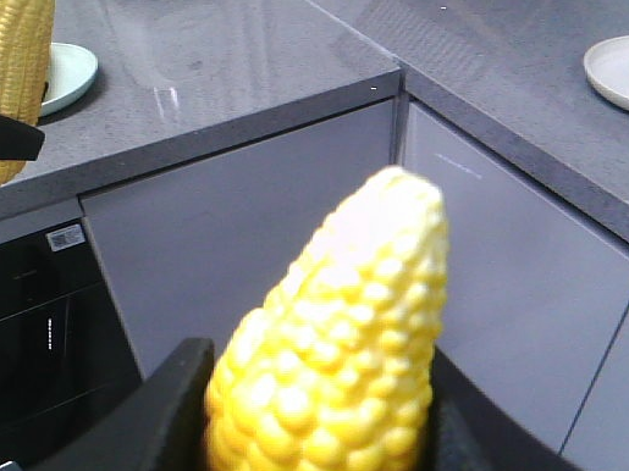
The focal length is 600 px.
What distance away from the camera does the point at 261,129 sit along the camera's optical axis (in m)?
0.864

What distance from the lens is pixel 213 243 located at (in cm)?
96.3

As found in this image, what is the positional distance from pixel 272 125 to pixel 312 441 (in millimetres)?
787

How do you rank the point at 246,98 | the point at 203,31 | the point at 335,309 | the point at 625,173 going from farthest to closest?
the point at 203,31 → the point at 246,98 → the point at 625,173 → the point at 335,309

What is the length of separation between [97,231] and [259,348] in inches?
31.66

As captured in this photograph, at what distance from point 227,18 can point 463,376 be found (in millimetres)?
1044

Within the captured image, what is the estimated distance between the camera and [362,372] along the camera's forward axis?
3.34 inches

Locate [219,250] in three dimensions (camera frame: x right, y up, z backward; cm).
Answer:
(-15.5, -2.5, -98.3)

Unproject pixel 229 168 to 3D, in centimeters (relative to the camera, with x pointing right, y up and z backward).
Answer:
(-12.3, 9.6, -86.6)

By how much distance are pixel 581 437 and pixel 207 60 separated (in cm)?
72.3

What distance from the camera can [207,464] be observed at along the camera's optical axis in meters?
0.096

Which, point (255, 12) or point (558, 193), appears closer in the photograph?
point (558, 193)

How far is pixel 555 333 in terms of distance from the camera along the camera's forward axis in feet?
2.739

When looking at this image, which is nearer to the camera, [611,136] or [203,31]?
[611,136]

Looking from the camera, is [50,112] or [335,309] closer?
[335,309]

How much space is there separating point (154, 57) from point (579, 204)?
2.092 ft

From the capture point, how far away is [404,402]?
87 millimetres

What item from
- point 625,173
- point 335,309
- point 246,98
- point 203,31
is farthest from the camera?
point 203,31

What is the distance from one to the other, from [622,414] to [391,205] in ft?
2.475

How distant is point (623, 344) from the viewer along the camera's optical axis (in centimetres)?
73.7

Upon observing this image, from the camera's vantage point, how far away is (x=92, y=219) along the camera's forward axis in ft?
2.697

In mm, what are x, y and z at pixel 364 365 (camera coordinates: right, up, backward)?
(7, -18, -85)

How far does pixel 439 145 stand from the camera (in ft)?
2.936
